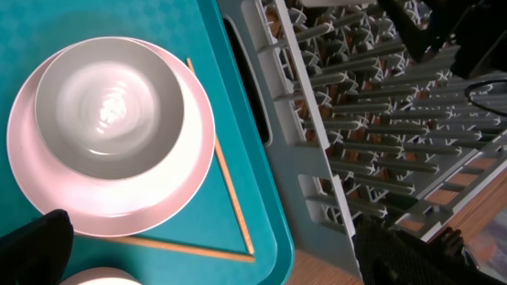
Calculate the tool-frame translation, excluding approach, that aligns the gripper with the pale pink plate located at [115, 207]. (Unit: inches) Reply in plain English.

To line the gripper up with the pale pink plate located at [115, 207] in its own frame, it should move 3.8 in left and 5.2 in down.

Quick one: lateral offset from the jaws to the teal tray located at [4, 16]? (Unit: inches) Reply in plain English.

The lateral shift required before the jaws line up with the teal tray located at [4, 16] is 7.3 in left.

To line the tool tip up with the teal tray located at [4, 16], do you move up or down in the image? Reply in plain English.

In the camera picture, the vertical way to aim at the teal tray located at [4, 16] is up.

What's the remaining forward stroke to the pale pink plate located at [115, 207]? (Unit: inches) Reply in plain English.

In the gripper's forward direction, the gap from the tips to the pale pink plate located at [115, 207] measures 6.0 in.

